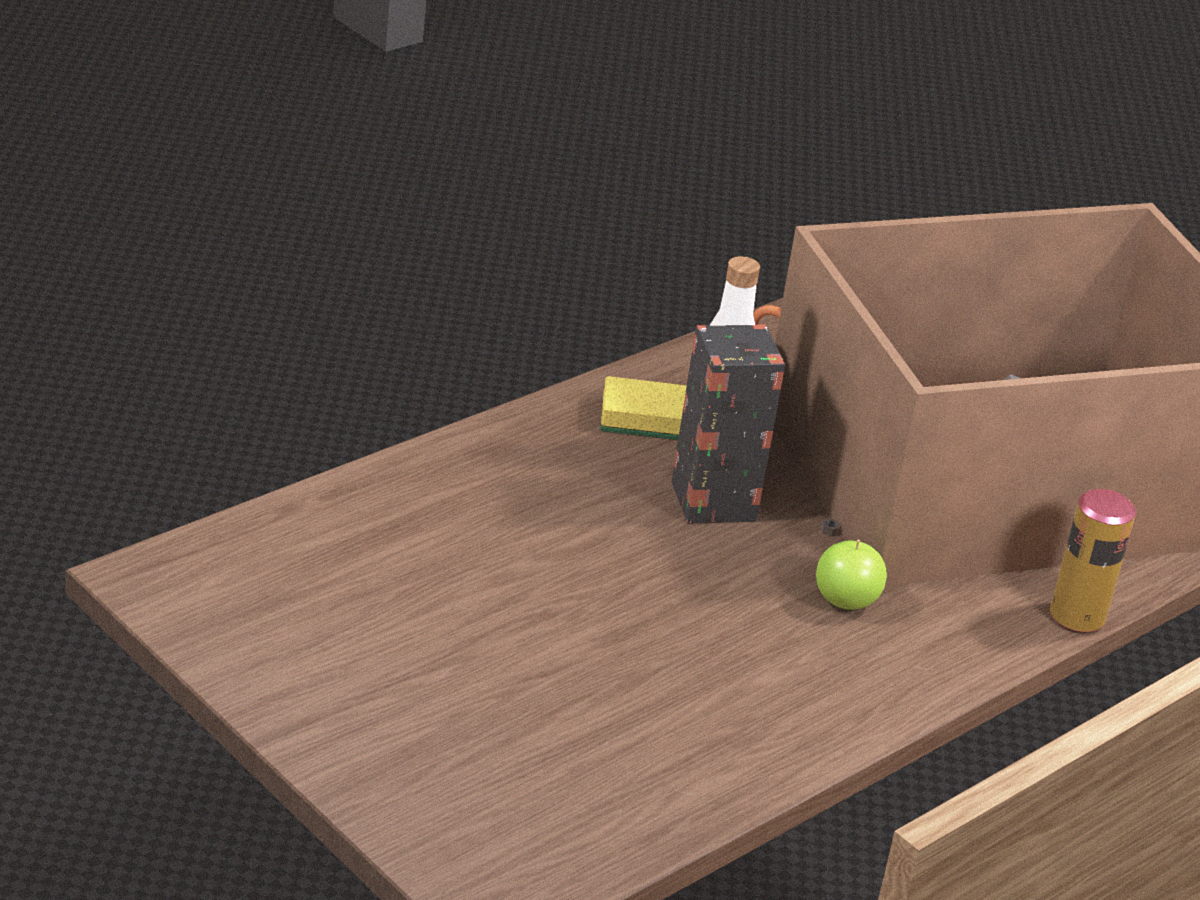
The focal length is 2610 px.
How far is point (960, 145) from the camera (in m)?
5.188
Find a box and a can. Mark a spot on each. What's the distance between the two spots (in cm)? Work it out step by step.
Box: at (727, 423), depth: about 245.9 cm
Can: at (1092, 560), depth: about 239.7 cm
Offset across the image: about 35.5 cm
Depth offset = 245.9 - 239.7 = 6.2 cm
Total distance = sqrt(offset across the image^2 + depth offset^2) = sqrt(35.5^2 + 6.2^2) = 36.0 cm
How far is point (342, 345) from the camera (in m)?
4.333
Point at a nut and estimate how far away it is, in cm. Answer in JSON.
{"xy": [830, 527], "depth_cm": 252.8}
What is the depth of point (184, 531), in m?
2.421
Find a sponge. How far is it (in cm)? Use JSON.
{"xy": [642, 408], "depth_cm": 262.5}
